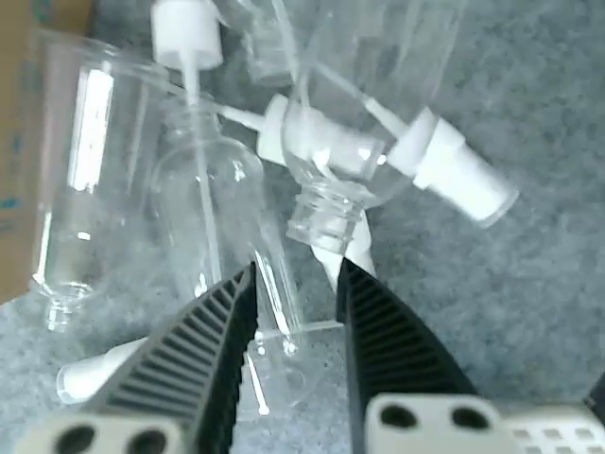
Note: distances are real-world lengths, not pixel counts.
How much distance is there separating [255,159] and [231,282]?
6.1 centimetres

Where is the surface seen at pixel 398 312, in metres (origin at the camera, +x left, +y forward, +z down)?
(-0.025, 0.108, 0.021)

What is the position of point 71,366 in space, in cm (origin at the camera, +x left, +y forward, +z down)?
(10.9, 20.3, 6.4)

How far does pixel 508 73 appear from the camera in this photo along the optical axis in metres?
0.15

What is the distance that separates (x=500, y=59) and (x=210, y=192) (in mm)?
115

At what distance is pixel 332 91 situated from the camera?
0.502 feet

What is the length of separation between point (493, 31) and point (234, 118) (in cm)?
9.4

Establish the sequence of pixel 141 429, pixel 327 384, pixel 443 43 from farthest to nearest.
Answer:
pixel 327 384
pixel 443 43
pixel 141 429

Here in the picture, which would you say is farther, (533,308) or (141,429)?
(533,308)

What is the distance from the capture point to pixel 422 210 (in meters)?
0.16

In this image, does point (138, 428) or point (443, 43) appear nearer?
point (138, 428)

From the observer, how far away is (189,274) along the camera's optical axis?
0.600 feet

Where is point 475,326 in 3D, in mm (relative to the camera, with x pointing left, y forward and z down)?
(-69, 170, 38)

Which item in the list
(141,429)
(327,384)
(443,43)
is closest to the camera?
(141,429)

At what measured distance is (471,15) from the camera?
0.473ft

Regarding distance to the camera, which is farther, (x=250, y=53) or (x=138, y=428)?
(x=250, y=53)

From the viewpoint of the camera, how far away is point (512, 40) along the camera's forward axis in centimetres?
14.5

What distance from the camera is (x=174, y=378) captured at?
0.286 feet

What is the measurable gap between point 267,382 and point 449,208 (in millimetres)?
108

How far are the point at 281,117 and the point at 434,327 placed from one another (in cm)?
10.2

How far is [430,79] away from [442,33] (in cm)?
1.5

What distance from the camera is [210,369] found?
9.0cm

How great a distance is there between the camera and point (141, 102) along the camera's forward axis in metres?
0.16
